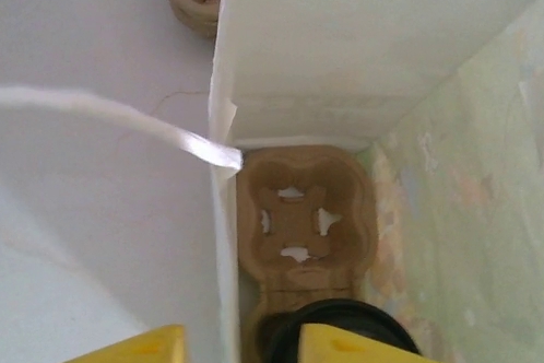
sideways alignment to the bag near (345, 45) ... right: 4 centimeters
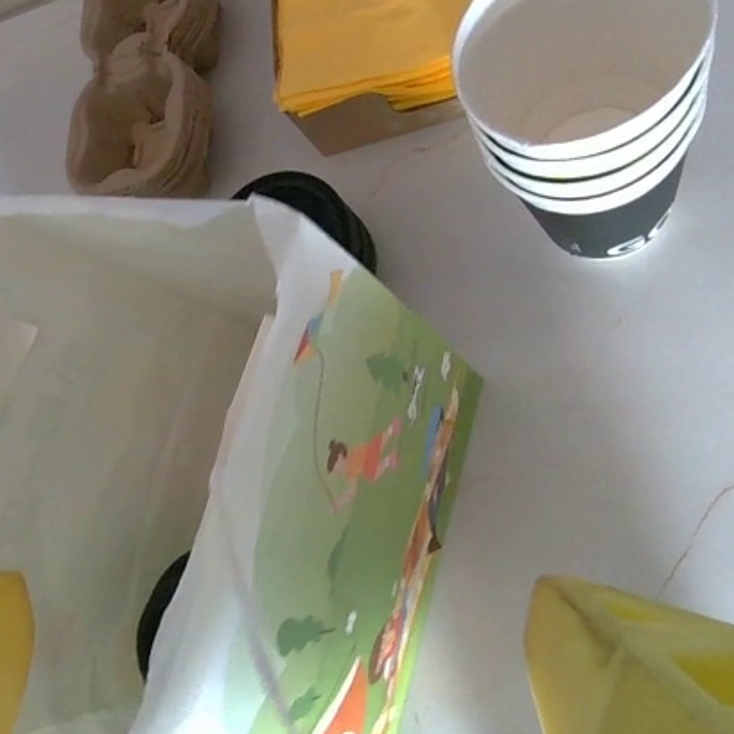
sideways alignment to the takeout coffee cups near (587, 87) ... right: 14 centimeters
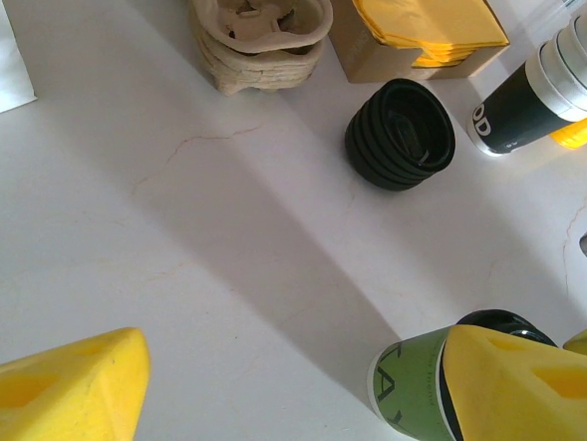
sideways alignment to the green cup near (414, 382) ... right: 7 centimeters
